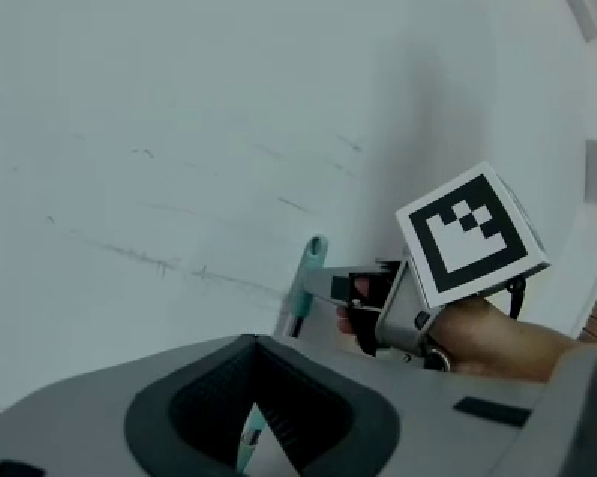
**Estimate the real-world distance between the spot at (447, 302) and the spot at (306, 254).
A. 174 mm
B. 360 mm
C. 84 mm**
A.

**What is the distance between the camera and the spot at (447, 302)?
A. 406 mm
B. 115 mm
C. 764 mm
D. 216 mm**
B.

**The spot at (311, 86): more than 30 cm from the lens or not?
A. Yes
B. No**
B.

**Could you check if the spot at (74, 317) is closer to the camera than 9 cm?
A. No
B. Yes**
A.

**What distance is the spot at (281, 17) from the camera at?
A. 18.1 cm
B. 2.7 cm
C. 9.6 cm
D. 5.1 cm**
A.

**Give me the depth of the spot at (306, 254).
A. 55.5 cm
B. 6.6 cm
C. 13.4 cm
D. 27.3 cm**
D.

